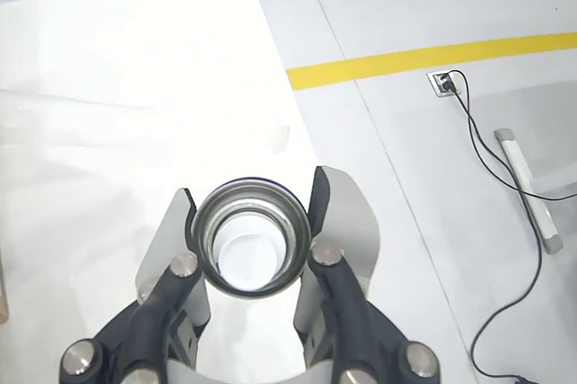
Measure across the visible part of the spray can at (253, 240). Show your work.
True size ≈ 3.9 cm
Edge pixels: (222, 185), (282, 290)
Size in the image = √((282 - 222)² + (290 - 185)²) = 121 px
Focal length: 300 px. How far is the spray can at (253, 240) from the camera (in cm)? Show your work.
Distance = focal length · true size / size in the image = 300 · 3.9 / 121 = 9.7 cm
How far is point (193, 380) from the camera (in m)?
0.06
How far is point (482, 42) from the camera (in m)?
1.25
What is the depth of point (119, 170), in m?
0.30
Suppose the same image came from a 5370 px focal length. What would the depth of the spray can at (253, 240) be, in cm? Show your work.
Distance = focal length · true size / size in the image = 5370 · 3.9 / 121 = 173.1 cm
